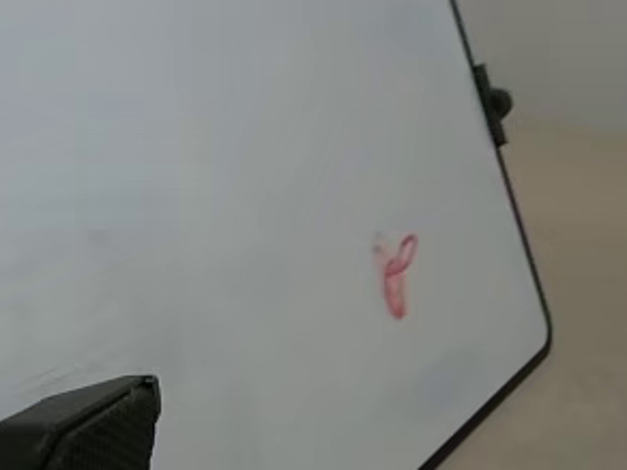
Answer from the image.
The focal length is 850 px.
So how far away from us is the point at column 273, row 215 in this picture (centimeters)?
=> 23.7 centimeters from the camera.
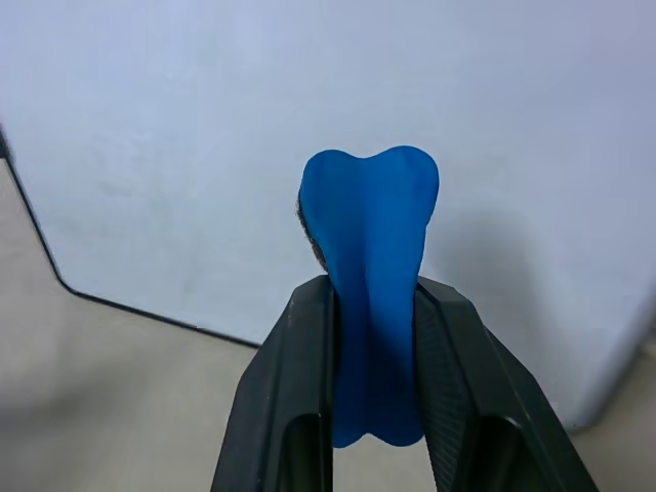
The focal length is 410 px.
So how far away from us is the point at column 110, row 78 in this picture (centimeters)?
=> 16.2 centimeters from the camera.
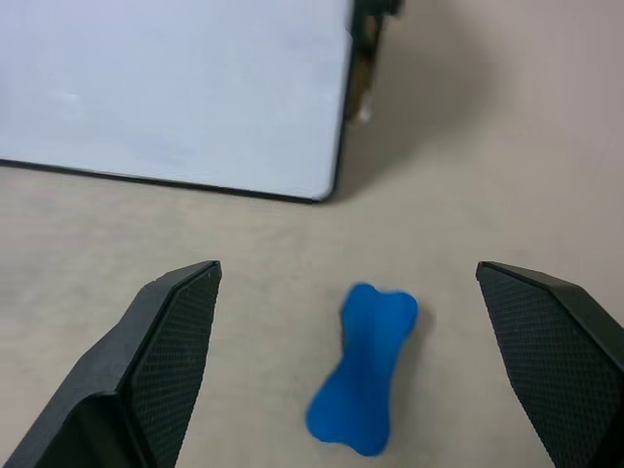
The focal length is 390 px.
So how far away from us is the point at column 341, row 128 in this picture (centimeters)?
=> 20.3 centimeters from the camera.
